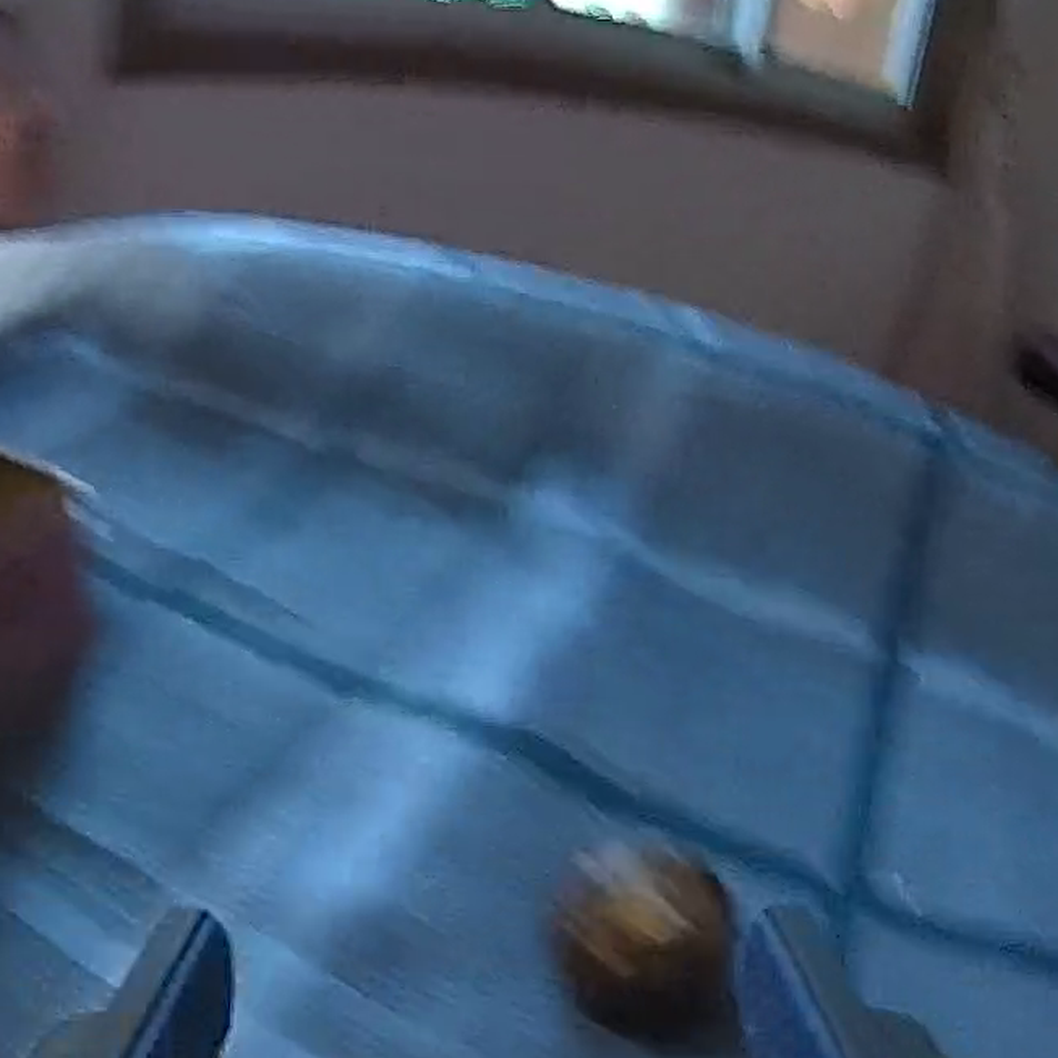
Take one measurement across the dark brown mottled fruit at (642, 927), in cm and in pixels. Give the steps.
Real size ≈ 3.8 cm
Edge pixels: (634, 1035), (649, 846)
Size in the image = √((649 − 634)² + (1035 − 846)²) = 190 px
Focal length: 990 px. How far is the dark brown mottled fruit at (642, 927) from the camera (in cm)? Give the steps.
Depth = focal length × real size ÷ size in the image = 990 × 3.8 ÷ 190 = 19.8 cm
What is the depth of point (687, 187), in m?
1.556
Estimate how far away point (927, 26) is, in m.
1.706
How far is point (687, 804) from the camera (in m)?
0.241
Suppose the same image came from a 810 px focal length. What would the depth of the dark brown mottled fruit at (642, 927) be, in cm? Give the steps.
Depth = focal length × real size ÷ size in the image = 810 × 3.8 ÷ 190 = 16.2 cm
